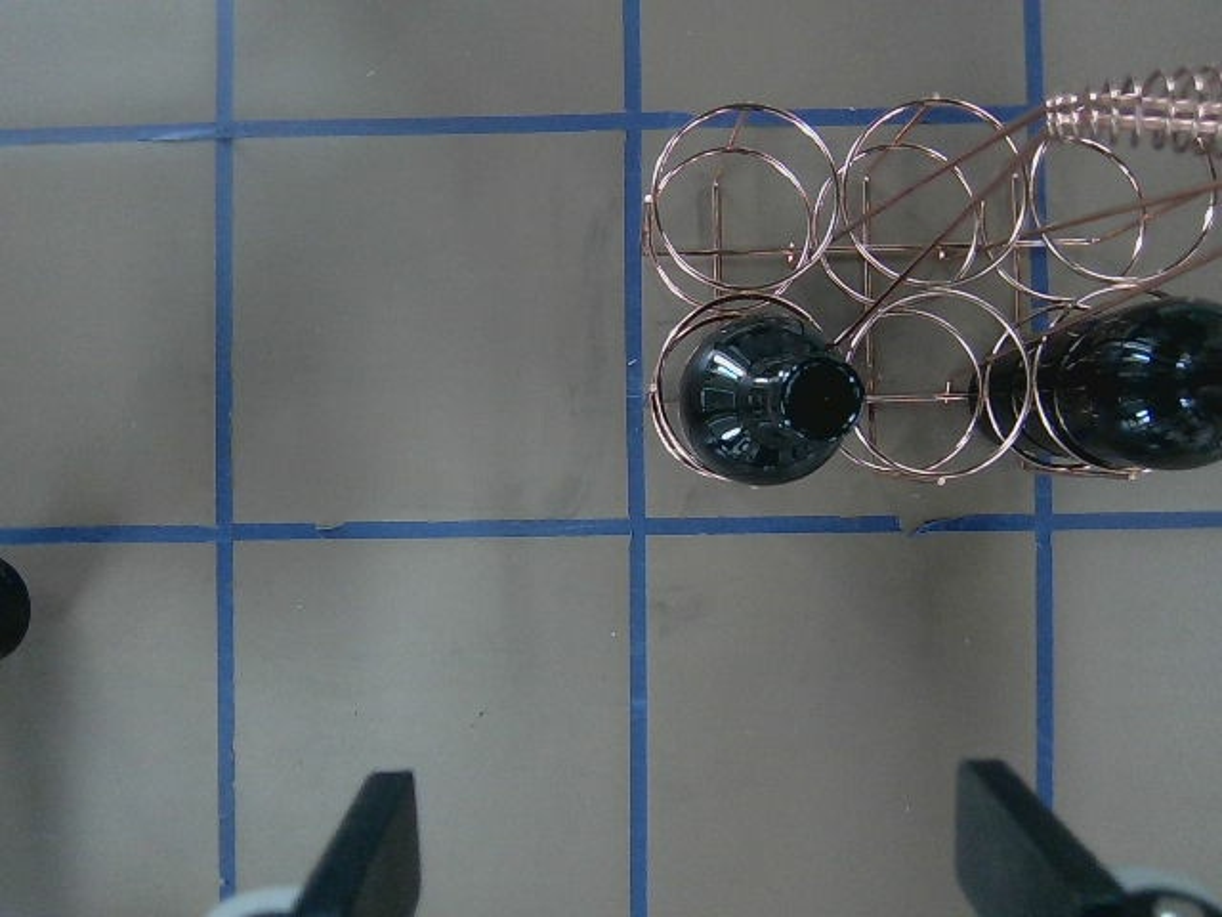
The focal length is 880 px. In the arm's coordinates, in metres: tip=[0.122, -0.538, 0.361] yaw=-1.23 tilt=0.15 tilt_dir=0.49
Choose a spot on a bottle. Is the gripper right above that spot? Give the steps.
Bottle: at (770, 400)
Spot straight below the gripper: (653, 590)
Offset right in the image ≈ 0.035 m
Offset up in the image ≈ 0.083 m
Image right, in the arm's axes = (cos(yaw), sin(yaw)) = (cos(-1.23), sin(-1.23)) = (0.334, -0.942)
Image up, in the arm's axes = (-sin(yaw), cos(yaw)) = (0.942, 0.334)
Move = offset right × image right + offset up × image up = 0.035 × (0.334, -0.942) + 0.083 × (0.942, 0.334) = (0.090, -0.005) m
Target = tip + move = (0.122, -0.538) + (0.090, -0.005) = (0.212, -0.543) m
Distance to move = √(0.090² + (-0.005)²) = 0.090 m
Lined up (within 0.02 m)? 0.090 ≥ 0.02, so no
